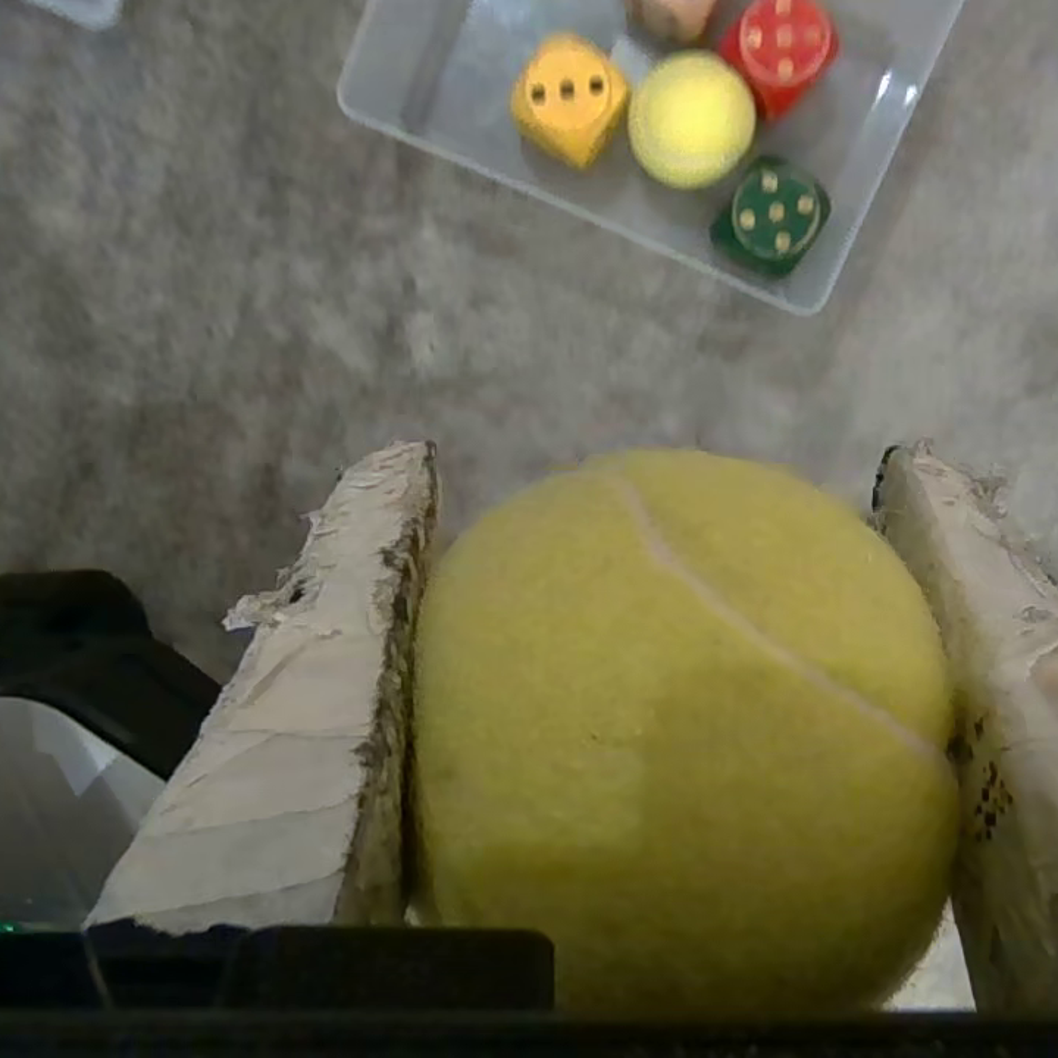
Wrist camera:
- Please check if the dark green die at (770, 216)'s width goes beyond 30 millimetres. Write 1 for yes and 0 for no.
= 1
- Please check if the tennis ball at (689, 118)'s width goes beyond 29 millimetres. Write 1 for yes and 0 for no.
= 1
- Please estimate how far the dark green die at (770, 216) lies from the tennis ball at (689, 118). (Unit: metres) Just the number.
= 0.063
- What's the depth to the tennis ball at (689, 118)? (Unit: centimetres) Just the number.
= 47.0
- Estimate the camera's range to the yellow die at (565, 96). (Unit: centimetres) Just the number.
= 47.6
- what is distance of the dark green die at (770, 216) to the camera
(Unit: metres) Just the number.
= 0.482
